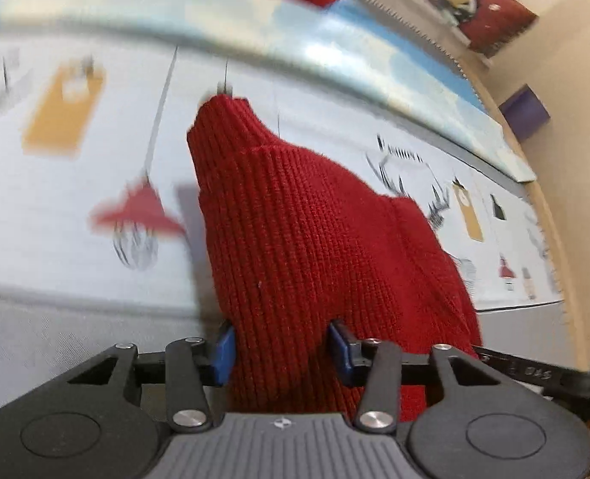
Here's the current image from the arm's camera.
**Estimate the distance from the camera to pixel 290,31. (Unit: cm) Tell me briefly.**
Approximately 46.5 centimeters.

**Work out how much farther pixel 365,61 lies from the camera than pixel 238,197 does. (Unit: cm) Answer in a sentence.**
I'd say 39.9 centimeters.

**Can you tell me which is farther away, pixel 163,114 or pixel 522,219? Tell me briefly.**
pixel 522,219

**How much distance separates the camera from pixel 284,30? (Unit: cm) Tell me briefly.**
Looks like 45.4 centimeters.

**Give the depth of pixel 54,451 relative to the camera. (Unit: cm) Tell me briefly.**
Around 3.7 centimeters.

